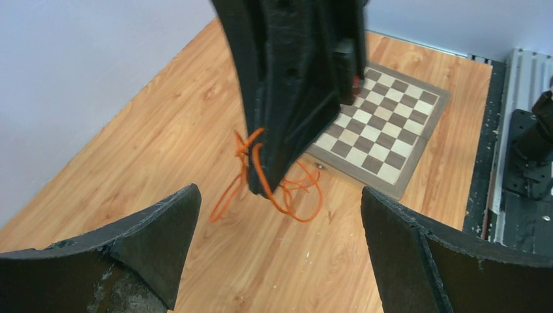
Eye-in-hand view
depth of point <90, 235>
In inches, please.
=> About 3.2 inches.
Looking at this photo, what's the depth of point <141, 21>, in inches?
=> Point <141, 21> sits about 22.7 inches away.
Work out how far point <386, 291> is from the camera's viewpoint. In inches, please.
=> I'd estimate 4.5 inches.
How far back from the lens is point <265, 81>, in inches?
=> 5.9 inches or so.
